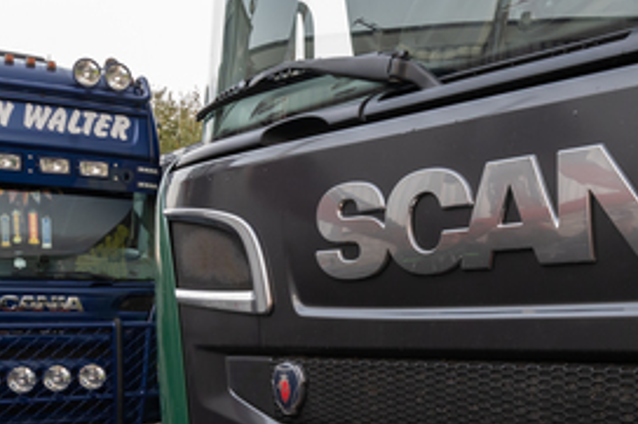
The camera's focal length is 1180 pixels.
Prompt: How far is the windshield wiper @ <329, 69> from me, looking through this camera, in m?
Response: 3.06 metres

